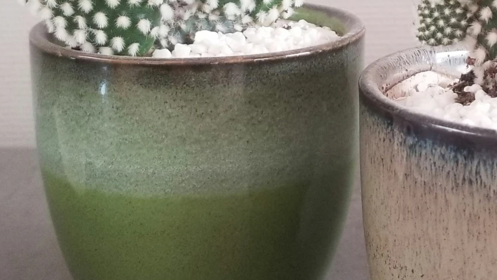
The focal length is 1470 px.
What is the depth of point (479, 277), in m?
0.41
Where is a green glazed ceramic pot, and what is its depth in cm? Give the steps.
Location: (199, 182)
Edge pixels: (58, 238), (356, 121)
Size in the image = sqrt((356 - 58)^2 + (238 - 121)^2) = 320 px
Real size ≈ 11.2 cm
Depth = focal length * real size / size in the image = 1470 * 11.2 / 320 = 51.5 cm
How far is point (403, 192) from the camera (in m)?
0.43
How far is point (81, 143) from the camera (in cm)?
50.9
